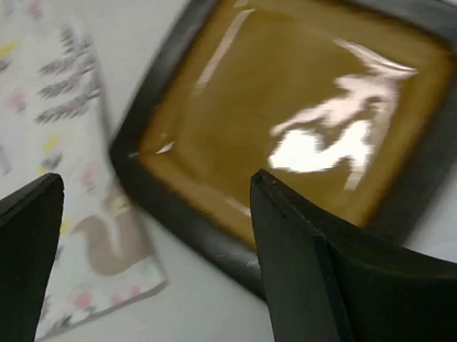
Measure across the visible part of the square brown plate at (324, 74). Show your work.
True size ≈ 19.4 cm
Opposite edges: (167, 41), (432, 190)
Size in the image = √((432 − 167)² + (190 − 41)²) = 304 px
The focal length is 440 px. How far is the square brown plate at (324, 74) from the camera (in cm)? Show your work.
Depth = focal length × true size ÷ size in the image = 440 × 19.4 ÷ 304 = 28.1 cm
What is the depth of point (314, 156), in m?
0.266
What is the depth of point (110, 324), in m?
0.311
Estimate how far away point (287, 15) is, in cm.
28.9
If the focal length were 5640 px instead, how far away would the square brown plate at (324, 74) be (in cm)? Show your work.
Depth = focal length × true size ÷ size in the image = 5640 × 19.4 ÷ 304 = 359.9 cm
